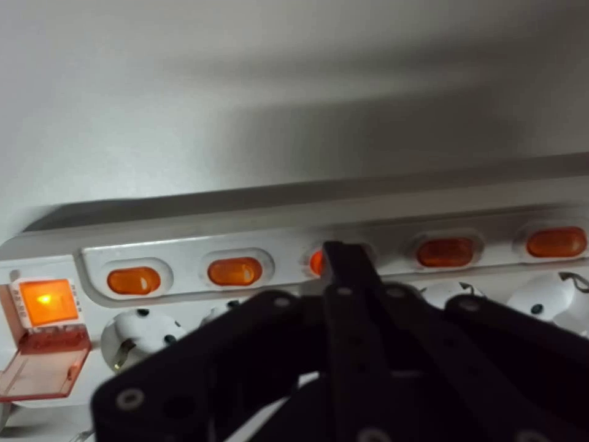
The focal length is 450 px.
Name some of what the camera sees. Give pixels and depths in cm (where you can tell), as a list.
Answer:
- square main switch (48, 301): 18.3 cm
- clear pink flip cover (41, 371)

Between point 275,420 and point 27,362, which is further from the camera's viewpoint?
point 27,362

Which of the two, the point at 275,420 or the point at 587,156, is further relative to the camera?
the point at 587,156

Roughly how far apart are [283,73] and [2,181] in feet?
0.458

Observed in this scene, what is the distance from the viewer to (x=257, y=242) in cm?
17.9

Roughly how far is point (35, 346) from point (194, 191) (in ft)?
0.318

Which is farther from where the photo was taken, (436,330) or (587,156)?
(587,156)

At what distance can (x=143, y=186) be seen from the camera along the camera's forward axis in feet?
0.675

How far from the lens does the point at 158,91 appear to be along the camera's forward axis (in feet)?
0.629

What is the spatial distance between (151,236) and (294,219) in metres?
0.060

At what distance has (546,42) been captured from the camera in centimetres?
19.3

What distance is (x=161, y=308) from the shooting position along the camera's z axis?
0.184 meters

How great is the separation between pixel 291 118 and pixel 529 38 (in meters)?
0.102

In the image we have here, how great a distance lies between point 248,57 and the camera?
0.620 ft

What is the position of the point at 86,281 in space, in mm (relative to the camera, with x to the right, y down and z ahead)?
(-86, 25, 181)

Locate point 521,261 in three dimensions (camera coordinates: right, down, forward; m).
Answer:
(0.090, 0.016, 0.186)

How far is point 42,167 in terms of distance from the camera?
0.201m

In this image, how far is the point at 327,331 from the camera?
4.06 inches
